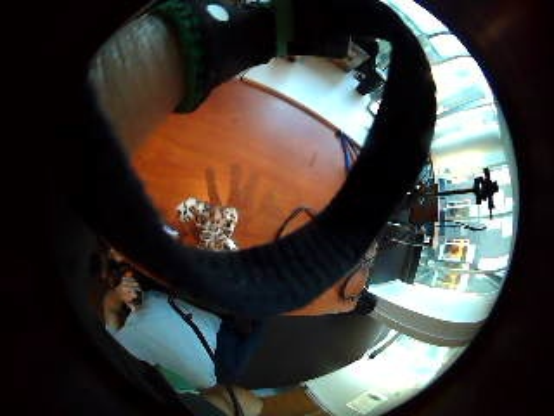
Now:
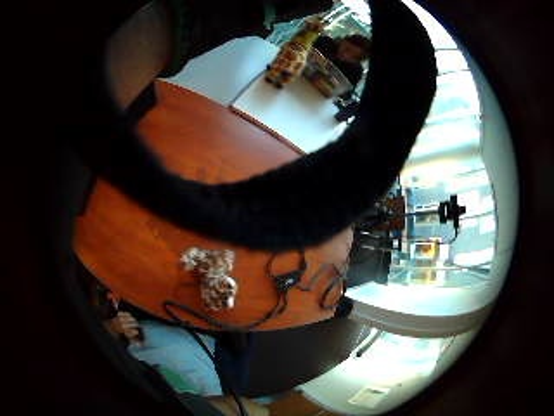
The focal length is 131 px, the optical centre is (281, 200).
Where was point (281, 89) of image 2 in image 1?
[295, 61]
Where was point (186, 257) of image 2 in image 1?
[182, 206]
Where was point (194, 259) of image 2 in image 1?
[191, 209]
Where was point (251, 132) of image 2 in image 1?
[263, 92]
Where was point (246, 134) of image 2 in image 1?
[257, 93]
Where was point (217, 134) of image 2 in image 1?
[227, 94]
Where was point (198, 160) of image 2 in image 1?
[206, 115]
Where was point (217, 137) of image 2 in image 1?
[226, 96]
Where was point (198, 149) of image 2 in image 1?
[207, 107]
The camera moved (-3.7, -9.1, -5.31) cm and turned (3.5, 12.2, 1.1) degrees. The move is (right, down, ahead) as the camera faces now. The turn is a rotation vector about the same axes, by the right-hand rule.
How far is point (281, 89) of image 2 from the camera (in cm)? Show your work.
In image 1: (295, 61)
Lens distortion: too large to triangulate
Estimated depth ≈ 44.6 cm
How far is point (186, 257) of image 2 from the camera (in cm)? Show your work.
In image 1: (182, 206)
Lens distortion: too large to triangulate
Estimated depth ≈ 23.7 cm
